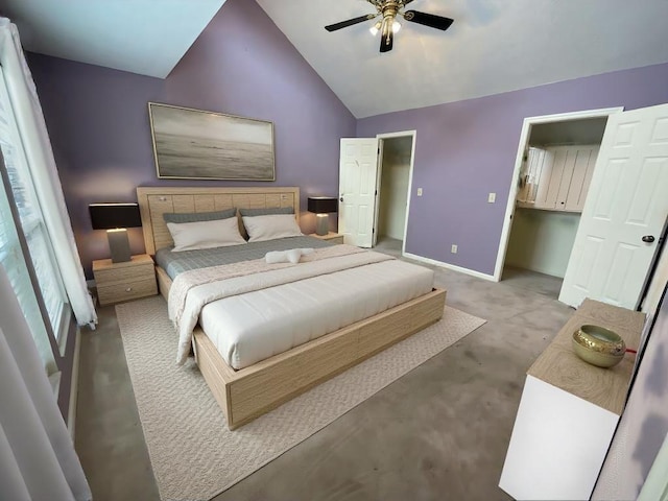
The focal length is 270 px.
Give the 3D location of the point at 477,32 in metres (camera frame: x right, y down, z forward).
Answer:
(1.44, -2.18, 2.68)

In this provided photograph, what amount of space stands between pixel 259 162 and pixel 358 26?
6.56 ft

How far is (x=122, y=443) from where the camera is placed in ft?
4.33

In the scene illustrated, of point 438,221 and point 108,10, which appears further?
point 438,221

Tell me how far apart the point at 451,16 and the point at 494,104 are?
47.7 inches

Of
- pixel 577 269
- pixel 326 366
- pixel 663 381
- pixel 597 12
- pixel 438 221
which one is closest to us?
pixel 663 381

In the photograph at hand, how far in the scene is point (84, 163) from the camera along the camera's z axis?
268 cm

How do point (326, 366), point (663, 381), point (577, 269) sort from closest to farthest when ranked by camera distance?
point (663, 381), point (326, 366), point (577, 269)

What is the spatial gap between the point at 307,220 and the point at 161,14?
2964 millimetres

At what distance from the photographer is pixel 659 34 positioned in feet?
6.97

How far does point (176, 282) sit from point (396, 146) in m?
4.94

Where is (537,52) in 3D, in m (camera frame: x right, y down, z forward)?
(2.01, -1.96, 2.65)

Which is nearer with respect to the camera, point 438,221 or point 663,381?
point 663,381

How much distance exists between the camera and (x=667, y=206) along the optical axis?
2211 mm

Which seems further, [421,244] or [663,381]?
[421,244]

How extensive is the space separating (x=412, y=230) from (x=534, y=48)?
2574mm

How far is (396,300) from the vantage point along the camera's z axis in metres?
2.09

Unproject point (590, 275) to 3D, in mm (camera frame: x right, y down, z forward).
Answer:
(2619, 251, 2738)

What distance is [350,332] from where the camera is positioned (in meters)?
1.76

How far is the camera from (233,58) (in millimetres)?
3322

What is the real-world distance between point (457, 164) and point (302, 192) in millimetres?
2356

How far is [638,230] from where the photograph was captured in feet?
7.86

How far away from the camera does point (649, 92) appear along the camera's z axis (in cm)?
239
